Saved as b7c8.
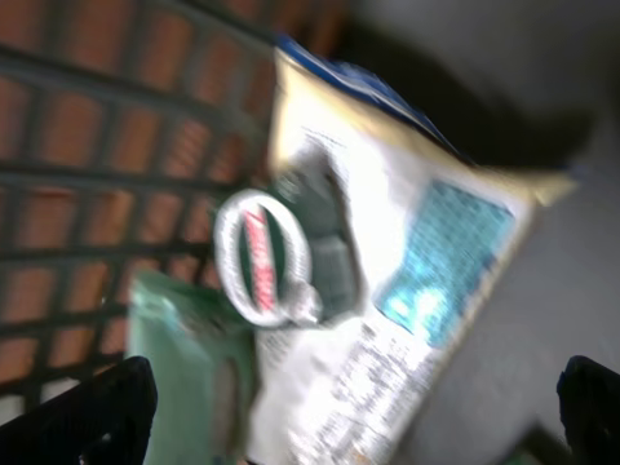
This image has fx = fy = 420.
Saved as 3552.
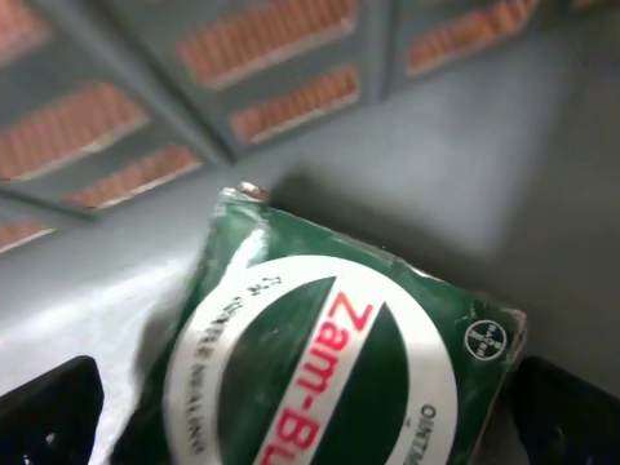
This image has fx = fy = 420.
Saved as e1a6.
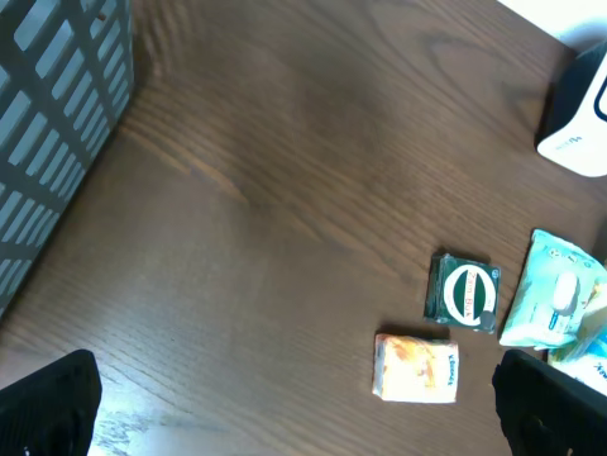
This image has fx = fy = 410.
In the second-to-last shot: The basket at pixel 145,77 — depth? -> Approximately 5.8 cm.
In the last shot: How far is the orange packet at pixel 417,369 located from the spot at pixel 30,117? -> Roughly 33.2 cm in a straight line.
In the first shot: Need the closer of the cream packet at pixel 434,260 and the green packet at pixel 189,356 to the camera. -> I'd say the cream packet.
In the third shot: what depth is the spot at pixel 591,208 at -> Around 46.6 cm.
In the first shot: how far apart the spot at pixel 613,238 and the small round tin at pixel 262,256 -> Best guess: 14.2 cm.
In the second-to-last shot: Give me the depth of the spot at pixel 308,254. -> 8.0 cm or so.
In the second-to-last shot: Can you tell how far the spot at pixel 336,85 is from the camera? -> Approximately 8.2 cm.
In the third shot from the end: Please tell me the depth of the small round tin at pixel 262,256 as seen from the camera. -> 18.5 cm from the camera.
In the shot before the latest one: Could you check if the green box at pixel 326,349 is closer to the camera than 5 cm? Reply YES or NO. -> NO.
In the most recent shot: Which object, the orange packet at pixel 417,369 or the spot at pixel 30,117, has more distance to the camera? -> I'd go with the orange packet at pixel 417,369.
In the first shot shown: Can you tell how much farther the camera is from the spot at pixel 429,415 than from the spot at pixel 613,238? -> Roughly 5.1 cm.
